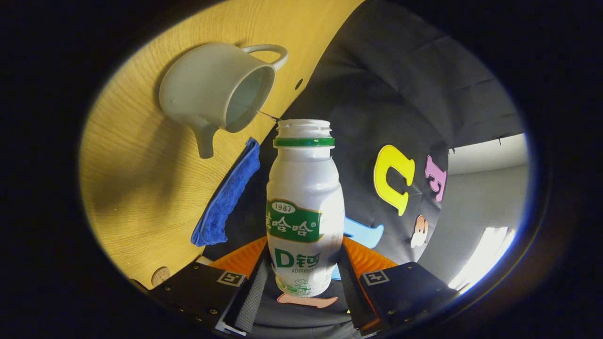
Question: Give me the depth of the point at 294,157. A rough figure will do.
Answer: 9 centimetres

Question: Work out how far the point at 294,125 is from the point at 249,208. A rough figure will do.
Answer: 44 centimetres

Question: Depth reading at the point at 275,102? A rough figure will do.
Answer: 41 centimetres

